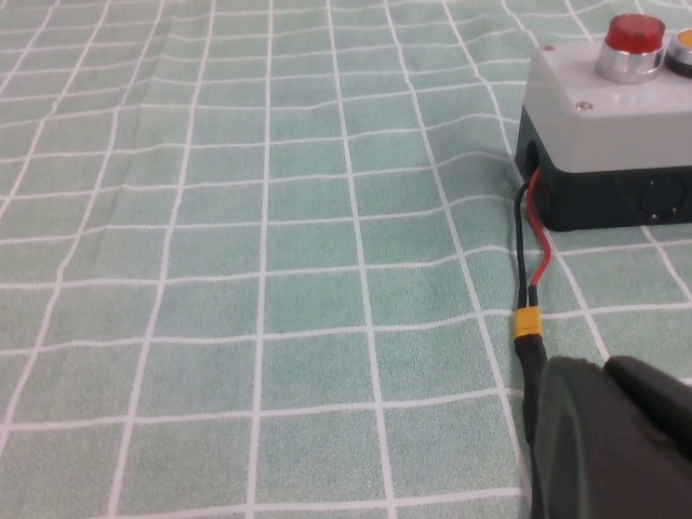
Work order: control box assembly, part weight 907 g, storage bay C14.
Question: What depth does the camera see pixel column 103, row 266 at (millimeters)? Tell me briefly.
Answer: Roughly 342 mm.

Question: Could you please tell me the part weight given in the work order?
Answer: It is 907 g.

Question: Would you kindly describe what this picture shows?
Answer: A grey and black box with push buttons on top sits on a checked cloth, with a cable running from it towards a dark gripper at the lower right.

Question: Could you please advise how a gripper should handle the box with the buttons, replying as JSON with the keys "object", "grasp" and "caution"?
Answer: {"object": "box with buttons", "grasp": "hold it by the sides of its casing", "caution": "avoid pressing the buttons or pulling on the attached wires"}

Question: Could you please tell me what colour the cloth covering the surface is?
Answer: The cloth is pale green with a grid of white lines.

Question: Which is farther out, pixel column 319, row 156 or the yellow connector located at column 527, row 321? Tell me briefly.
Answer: Pixel column 319, row 156 is the more distant one.

